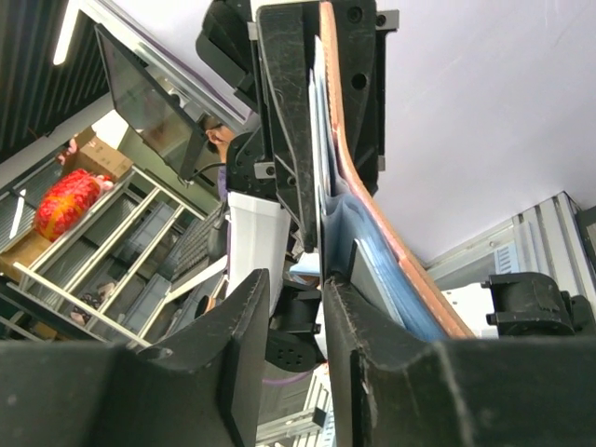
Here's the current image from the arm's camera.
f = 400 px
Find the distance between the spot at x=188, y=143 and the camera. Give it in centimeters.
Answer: 63.1
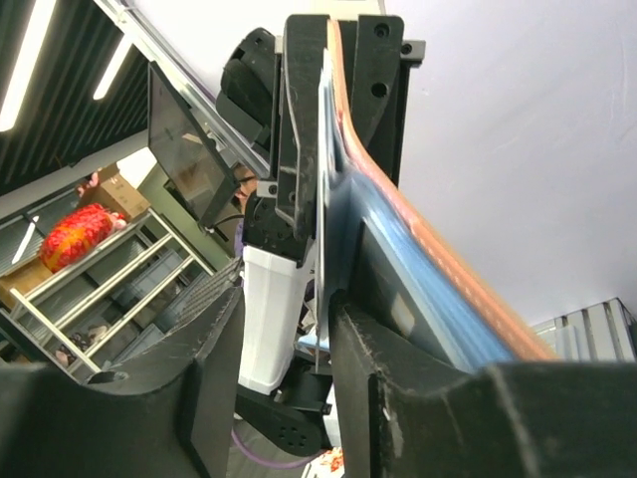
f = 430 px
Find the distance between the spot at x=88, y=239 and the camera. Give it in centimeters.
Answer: 356.8
